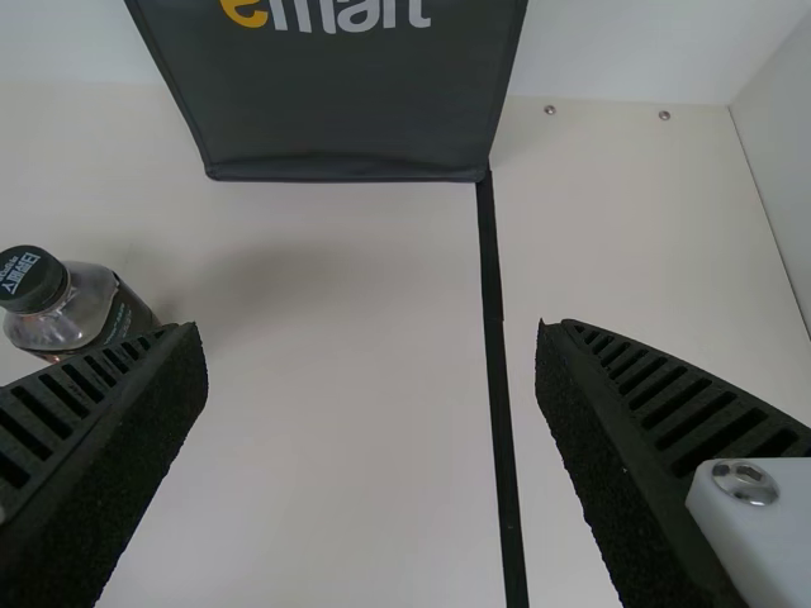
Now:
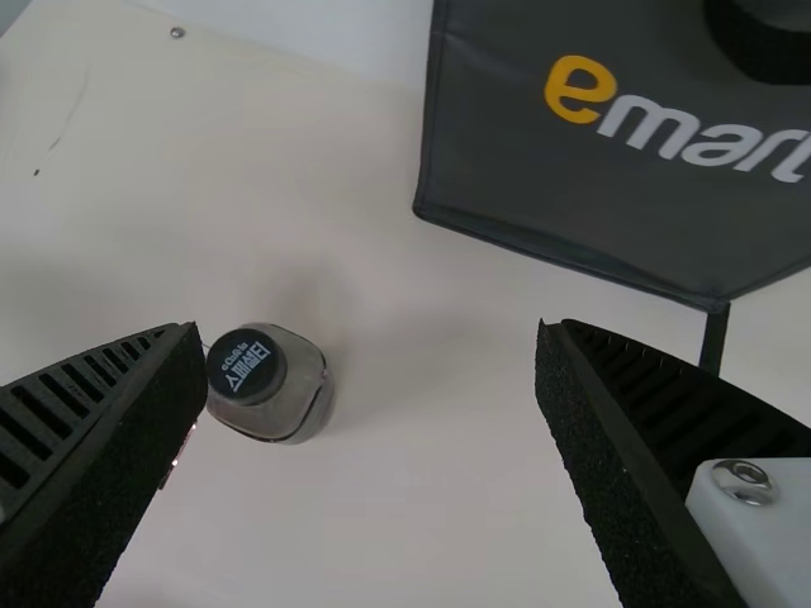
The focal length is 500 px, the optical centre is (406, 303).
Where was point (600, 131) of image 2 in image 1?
[277, 27]
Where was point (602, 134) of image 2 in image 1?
[281, 30]
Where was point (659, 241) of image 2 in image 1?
[395, 123]
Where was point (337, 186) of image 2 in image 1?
[138, 176]
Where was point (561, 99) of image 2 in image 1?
[237, 9]
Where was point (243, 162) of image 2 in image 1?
[45, 180]
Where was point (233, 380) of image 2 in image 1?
[10, 286]
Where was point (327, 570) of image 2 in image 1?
[197, 485]
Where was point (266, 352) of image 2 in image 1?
[37, 258]
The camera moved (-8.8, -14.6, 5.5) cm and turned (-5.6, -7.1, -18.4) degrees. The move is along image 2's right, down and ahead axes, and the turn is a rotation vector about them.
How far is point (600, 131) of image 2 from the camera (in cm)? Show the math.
Match in image 1: (277, 27)
Lens distortion: small
With the camera's turn undone = (277, 27) rotated by (5.6, 7.1, 18.4) degrees = (440, -54)
Disparity in y = -54 - 131 = -185 px
Pixels from centre = -54 - 303 = -357 px
Depth = (focal length × move down - pixels from centre × move ahead) / disparity = (500 × (-14.6) - (-357) × 5.5) / (-185) = (-7300 - (-1963.5)) / (-185) = -5336.5 / (-185) = 28.8 cm
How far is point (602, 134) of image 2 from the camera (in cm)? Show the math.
Match in image 1: (281, 30)
Lens distortion: small
With the camera's turn undone = (281, 30) rotated by (5.6, 7.1, 18.4) degrees = (443, -50)
Disparity in y = -50 - 134 = -184 px
Pixels from centre = -50 - 303 = -353 px
Depth = (focal length × move down - pixels from centre × move ahead) / disparity = (500 × (-14.6) - (-353) × 5.5) / (-184) = (-7300 - (-1941.5)) / (-184) = -5358.5 / (-184) = 29.1 cm
